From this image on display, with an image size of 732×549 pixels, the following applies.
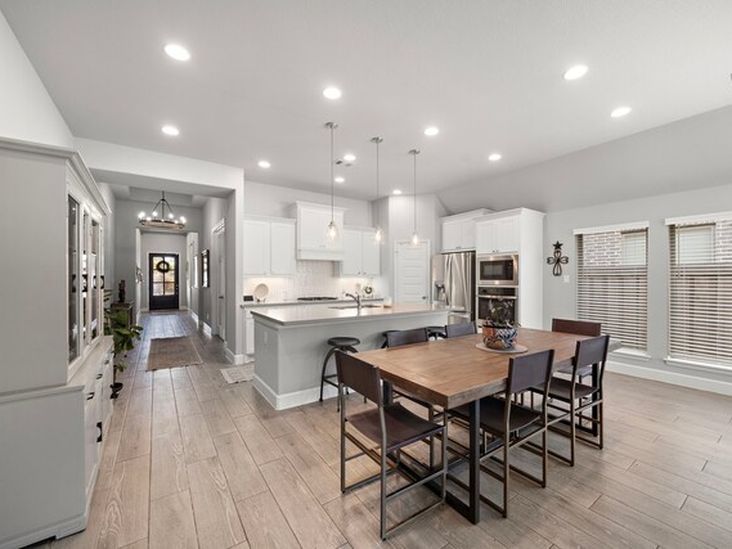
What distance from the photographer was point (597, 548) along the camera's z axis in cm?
157

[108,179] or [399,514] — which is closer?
[399,514]

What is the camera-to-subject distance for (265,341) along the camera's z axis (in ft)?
12.3

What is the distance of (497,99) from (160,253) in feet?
42.0

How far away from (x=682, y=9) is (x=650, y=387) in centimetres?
391

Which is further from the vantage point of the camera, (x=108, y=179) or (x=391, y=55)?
(x=108, y=179)

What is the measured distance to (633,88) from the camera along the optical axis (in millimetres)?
2645

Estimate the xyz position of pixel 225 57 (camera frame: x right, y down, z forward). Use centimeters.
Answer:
(-101, -160, 248)

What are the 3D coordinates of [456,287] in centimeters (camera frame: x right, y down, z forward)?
(163, 23, 576)

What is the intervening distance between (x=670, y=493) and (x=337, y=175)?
16.9 feet

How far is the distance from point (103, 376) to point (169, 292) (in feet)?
37.4

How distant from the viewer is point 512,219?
16.2ft

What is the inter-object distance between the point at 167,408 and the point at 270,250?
9.52ft

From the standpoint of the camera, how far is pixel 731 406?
3.20 meters

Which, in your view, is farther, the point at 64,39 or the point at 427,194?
the point at 427,194

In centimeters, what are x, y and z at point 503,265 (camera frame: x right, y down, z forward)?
(219, -14, 503)

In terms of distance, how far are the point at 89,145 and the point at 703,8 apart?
5707 millimetres

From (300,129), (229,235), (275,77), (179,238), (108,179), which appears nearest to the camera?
(275,77)

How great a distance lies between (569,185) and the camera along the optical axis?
452 cm

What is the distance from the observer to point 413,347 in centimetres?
257

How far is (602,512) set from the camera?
1.81 m

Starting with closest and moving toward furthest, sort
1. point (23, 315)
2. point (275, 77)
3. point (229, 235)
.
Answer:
1. point (23, 315)
2. point (275, 77)
3. point (229, 235)

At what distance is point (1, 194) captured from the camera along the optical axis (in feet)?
5.46
